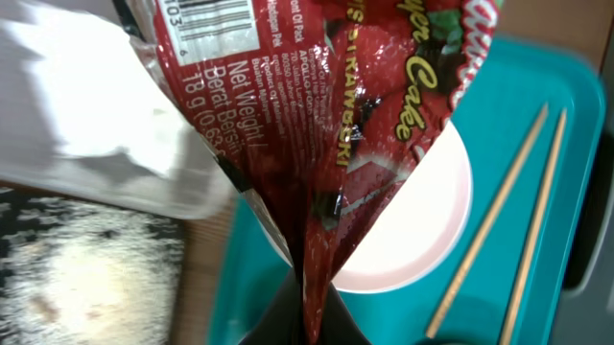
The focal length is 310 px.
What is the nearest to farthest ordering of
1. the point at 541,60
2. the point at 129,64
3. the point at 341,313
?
the point at 341,313 < the point at 129,64 < the point at 541,60

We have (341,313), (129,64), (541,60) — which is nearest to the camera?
(341,313)

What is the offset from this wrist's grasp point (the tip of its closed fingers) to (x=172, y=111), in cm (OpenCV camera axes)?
(-11.3, -8.5, 16.5)

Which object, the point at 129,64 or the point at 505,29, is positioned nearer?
the point at 129,64

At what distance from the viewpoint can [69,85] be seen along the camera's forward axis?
249mm

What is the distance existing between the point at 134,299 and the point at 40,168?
145 millimetres

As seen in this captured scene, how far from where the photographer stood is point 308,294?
72 mm

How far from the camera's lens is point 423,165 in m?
0.286

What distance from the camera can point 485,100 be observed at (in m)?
0.289

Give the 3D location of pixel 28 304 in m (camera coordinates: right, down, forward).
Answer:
(-0.259, 0.122, 0.286)

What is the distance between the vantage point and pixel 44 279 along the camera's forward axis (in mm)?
286

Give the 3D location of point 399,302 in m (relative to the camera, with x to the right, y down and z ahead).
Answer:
(0.087, 0.123, 0.294)

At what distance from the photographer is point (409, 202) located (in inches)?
11.31

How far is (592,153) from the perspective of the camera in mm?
277

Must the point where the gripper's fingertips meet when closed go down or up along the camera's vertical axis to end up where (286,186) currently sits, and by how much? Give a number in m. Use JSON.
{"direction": "up", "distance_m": 0.030}

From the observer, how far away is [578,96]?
11.20 inches

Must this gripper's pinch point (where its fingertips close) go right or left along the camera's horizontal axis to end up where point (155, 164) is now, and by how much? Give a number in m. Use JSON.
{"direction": "left", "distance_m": 0.130}

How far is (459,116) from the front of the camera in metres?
0.289

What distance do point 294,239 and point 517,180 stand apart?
288 millimetres

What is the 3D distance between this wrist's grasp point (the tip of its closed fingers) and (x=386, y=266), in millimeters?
210

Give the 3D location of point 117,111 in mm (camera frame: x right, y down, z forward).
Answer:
(-158, -51, 256)

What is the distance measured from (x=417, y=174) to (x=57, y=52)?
1.035ft

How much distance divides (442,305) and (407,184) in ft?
0.390

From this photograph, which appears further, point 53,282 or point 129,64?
point 53,282

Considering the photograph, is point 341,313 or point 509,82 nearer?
point 341,313

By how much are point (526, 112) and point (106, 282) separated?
0.421 meters

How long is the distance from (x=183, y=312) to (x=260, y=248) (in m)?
0.096
